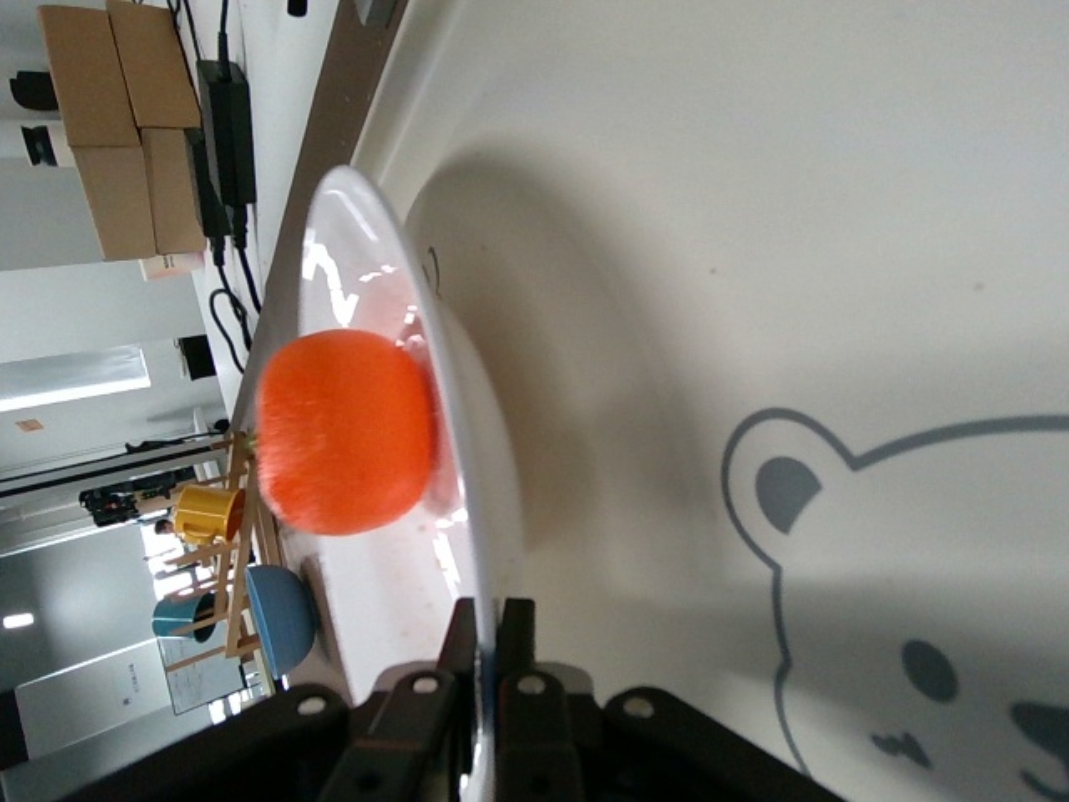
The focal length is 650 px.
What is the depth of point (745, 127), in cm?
12.3
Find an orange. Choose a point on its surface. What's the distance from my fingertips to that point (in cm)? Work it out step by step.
Where the fingertips would meet: pixel (496, 639), depth ≈ 16.4 cm
Orange: pixel (343, 400), depth ≈ 20.9 cm
Forward = object depth - fingertip depth = 20.9 - 16.4 = 4.5 cm
Right of the fingertips ≈ -5.2 cm
Down from the fingertips ≈ -6.1 cm
Distance = sqrt(forward^2 + right^2 + down^2) = sqrt(4.5^2 + (-5.2)^2 + (-6.1)^2) = 9.2 cm
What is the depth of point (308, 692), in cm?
11.2
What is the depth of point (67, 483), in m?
1.073
